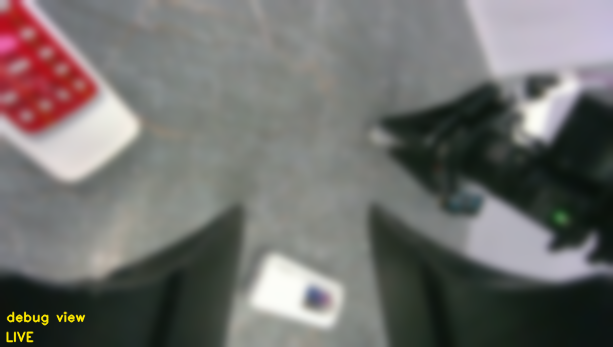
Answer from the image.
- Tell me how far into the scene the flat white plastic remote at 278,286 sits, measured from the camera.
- 279mm.
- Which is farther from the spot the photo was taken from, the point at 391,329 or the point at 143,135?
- The point at 143,135.
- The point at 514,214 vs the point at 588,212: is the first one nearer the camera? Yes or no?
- No.
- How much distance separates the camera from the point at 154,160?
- 214mm.
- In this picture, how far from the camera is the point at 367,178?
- 412mm.
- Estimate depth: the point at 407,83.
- 480mm.
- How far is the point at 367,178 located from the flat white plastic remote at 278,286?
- 193mm.
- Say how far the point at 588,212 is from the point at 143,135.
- 342mm.
